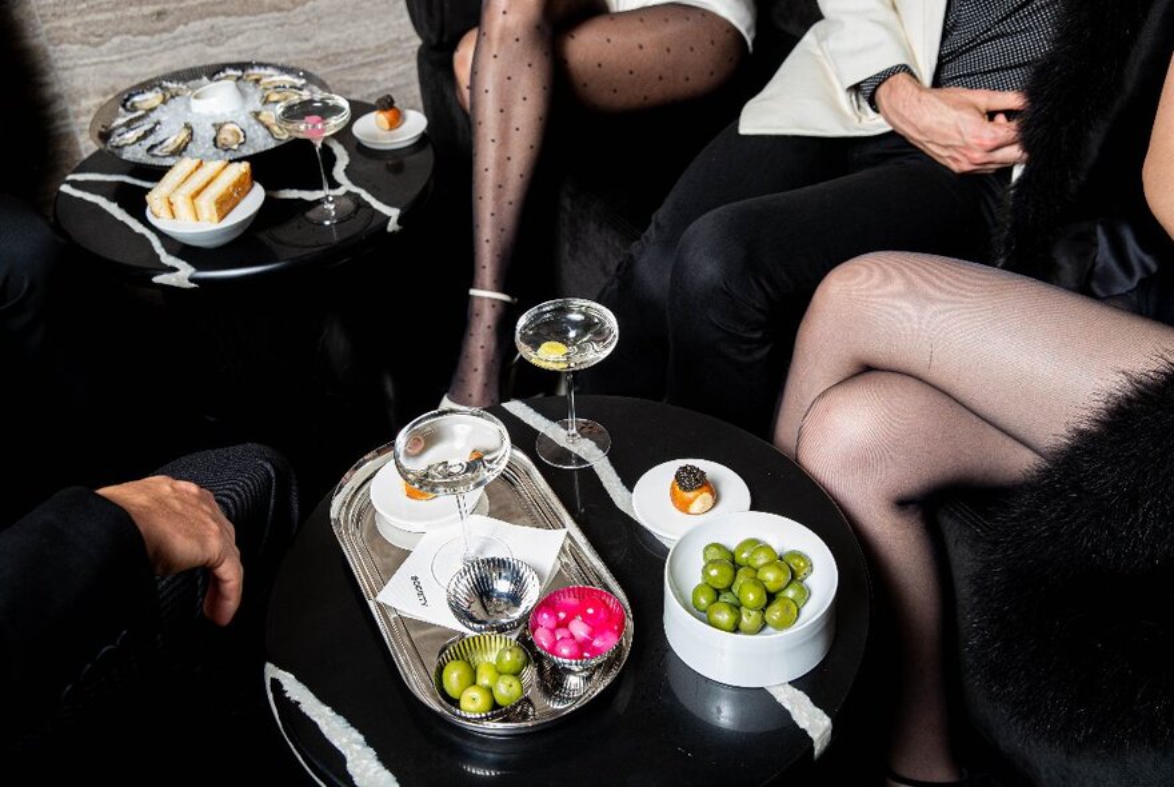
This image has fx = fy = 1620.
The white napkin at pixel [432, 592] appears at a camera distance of 138 cm.
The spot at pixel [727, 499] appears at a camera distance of 145 cm.
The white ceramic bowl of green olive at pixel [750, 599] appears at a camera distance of 129 cm.
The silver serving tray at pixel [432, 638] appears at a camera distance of 135 cm.
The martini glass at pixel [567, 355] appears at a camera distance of 149 cm.
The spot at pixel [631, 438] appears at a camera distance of 155 cm.
